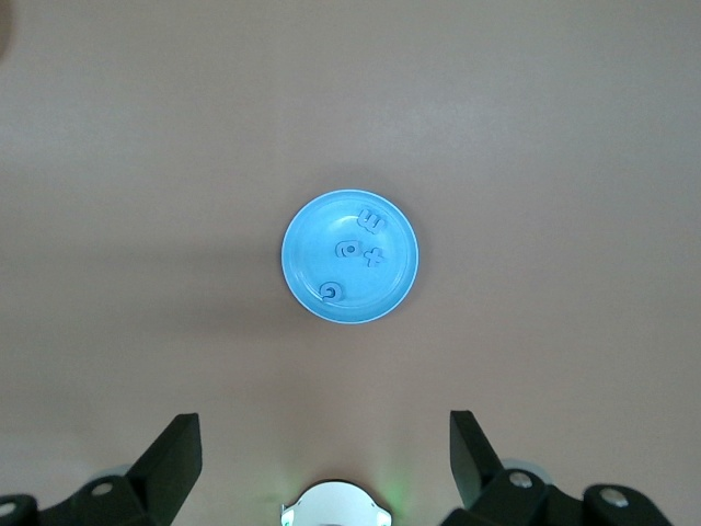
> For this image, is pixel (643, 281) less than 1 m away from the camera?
yes
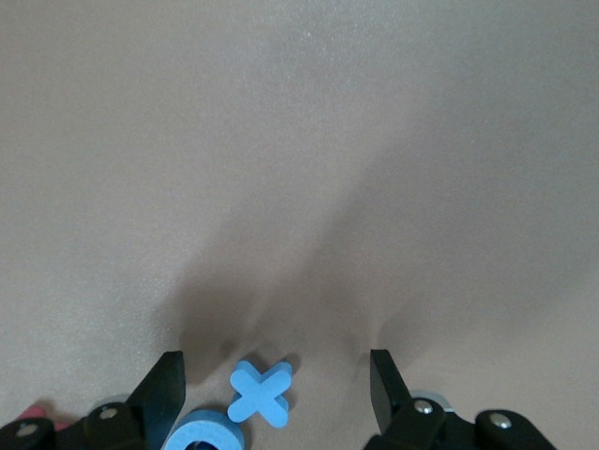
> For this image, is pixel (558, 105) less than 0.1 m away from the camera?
no
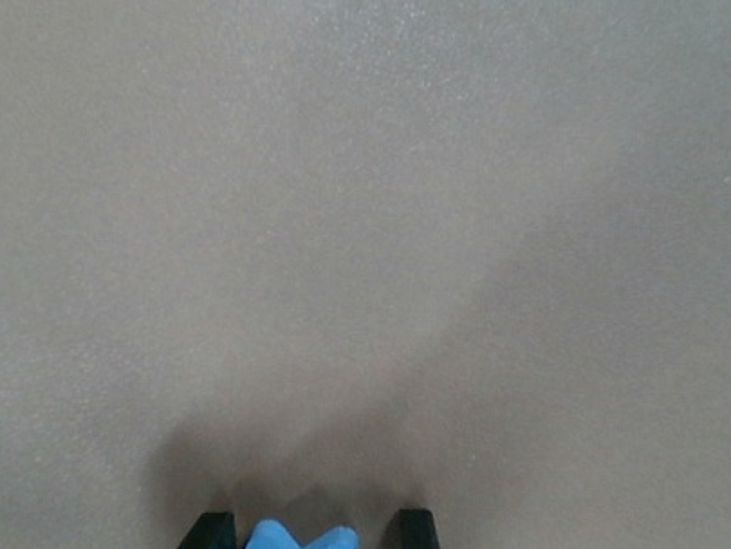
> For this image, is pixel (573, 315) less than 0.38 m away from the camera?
yes
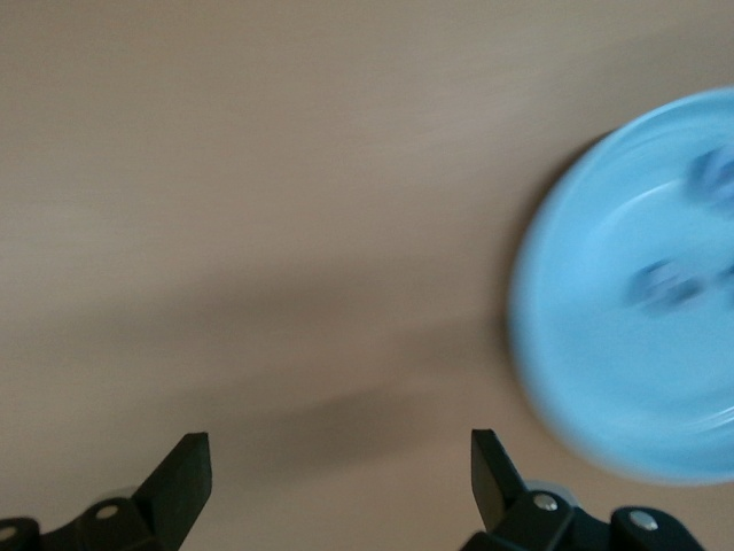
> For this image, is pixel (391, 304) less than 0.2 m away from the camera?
no
